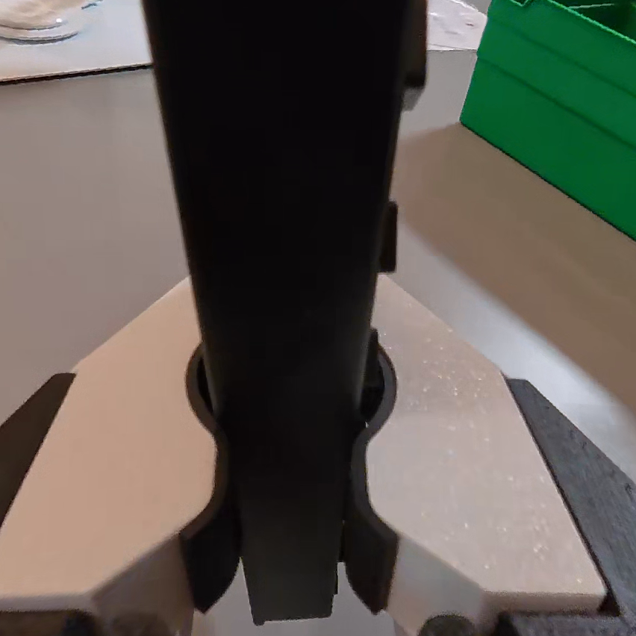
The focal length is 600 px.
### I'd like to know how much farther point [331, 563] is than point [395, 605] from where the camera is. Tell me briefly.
Roughly 1.3 in.

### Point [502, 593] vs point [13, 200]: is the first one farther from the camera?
no

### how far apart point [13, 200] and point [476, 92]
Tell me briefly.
Around 12.7 in.

